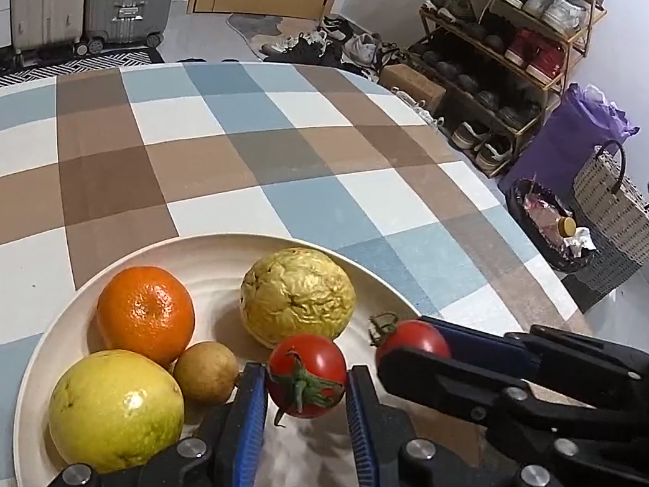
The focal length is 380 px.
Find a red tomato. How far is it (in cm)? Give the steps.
Position in the image: (307, 367)
Endpoints: (299, 335), (313, 417)
Size in pixels = sqrt((313 - 299)**2 + (417 - 335)**2) = 83 px
Real size ~ 2.9 cm
Distance = focal length * real size / size in pixels = 380 * 2.9 / 83 = 13.3 cm
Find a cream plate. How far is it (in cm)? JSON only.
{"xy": [307, 482], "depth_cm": 18.5}
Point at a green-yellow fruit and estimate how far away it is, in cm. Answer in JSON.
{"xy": [117, 409], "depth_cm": 12.7}
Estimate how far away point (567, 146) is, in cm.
124.0
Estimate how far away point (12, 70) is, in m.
1.21
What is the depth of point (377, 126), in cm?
44.5
